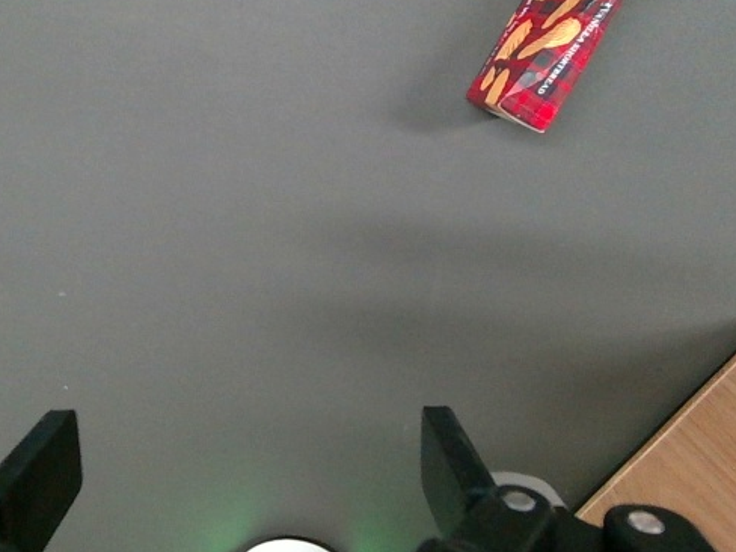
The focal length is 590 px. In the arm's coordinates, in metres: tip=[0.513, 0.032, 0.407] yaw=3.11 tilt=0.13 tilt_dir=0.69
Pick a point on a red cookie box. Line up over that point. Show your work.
Red cookie box: at (575, 3)
Spot straight below the gripper: (316, 174)
Gap right in the image: about 0.189 m
Gap up in the image: about 0.139 m
Image right, in the arm's axes = (cos(yaw), sin(yaw)) = (cos(3.11), sin(3.11)) = (-1.000, 0.032)
Image up, in the arm's axes = (-sin(yaw), cos(yaw)) = (-0.032, -1.000)
Move = gap right * image right + gap up * image up = 0.189 * (-1.000, 0.032) + 0.139 * (-0.032, -1.000) = (-0.193, -0.133) m
Target = tip + move = (0.513, 0.032) + (-0.193, -0.133) = (0.320, -0.101) m
Length of the move = sqrt((-0.193)^2 + (-0.133)^2) = 0.234 m
Lined up before the move (within 0.02 m)? 0.234 >= 0.02, so no
